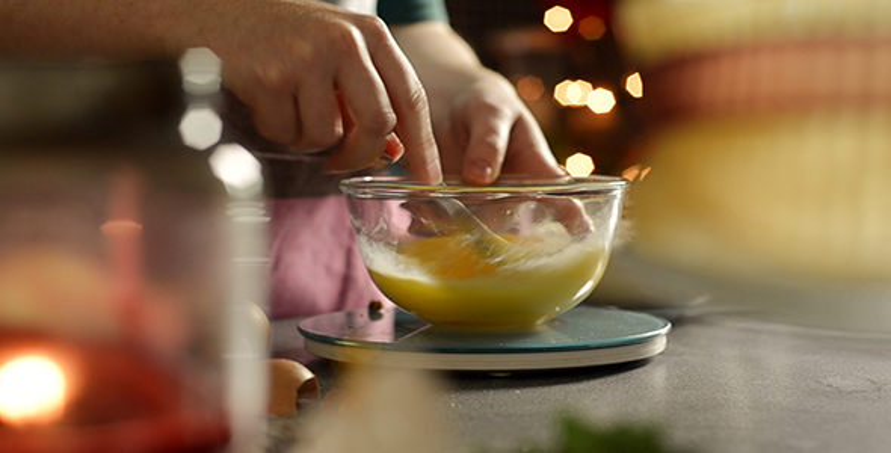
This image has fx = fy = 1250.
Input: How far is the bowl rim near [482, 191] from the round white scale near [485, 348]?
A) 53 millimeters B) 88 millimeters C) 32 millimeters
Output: B) 88 millimeters
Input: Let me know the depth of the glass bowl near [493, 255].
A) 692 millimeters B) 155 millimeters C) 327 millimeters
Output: A) 692 millimeters
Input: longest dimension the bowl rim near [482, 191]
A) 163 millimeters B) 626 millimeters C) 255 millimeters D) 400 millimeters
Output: A) 163 millimeters
